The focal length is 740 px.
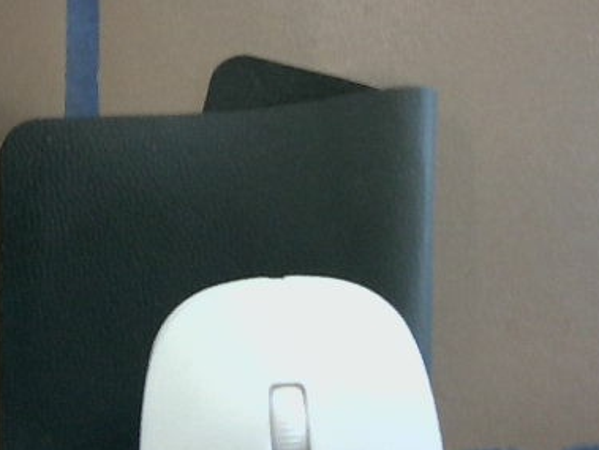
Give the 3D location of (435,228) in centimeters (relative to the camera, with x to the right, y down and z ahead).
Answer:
(4.1, 0.1, 22.9)

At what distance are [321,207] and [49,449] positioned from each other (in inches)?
4.00

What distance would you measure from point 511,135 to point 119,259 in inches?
5.05

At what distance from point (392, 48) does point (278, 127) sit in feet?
0.155

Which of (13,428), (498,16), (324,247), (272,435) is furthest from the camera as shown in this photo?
(498,16)

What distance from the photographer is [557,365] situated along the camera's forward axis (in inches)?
8.99

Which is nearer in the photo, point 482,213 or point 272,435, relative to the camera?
point 272,435

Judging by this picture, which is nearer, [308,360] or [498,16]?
[308,360]

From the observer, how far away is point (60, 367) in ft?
0.661

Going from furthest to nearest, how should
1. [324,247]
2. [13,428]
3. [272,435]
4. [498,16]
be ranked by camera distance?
[498,16] → [324,247] → [13,428] → [272,435]

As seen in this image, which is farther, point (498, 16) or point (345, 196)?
point (498, 16)

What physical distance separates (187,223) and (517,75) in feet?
0.386

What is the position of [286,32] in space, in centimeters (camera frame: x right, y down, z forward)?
(-0.4, -6.1, 23.1)

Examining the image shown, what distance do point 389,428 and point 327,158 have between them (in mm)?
98

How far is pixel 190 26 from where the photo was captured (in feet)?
0.742

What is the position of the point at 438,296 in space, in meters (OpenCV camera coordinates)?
(0.041, 0.021, 0.226)

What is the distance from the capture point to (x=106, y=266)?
208 millimetres

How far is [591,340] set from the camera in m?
0.232

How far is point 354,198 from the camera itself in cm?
22.2

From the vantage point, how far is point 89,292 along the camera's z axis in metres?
0.206

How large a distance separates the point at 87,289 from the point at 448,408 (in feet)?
0.359

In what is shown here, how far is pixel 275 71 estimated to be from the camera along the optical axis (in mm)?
228

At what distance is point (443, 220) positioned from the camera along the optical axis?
23.0 centimetres
